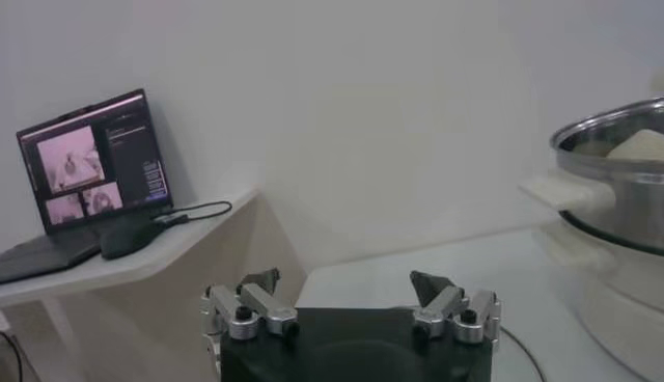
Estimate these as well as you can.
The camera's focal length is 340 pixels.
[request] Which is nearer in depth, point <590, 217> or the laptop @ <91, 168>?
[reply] point <590, 217>
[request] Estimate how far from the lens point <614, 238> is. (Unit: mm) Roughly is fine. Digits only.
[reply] 291
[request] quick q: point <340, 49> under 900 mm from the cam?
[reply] yep
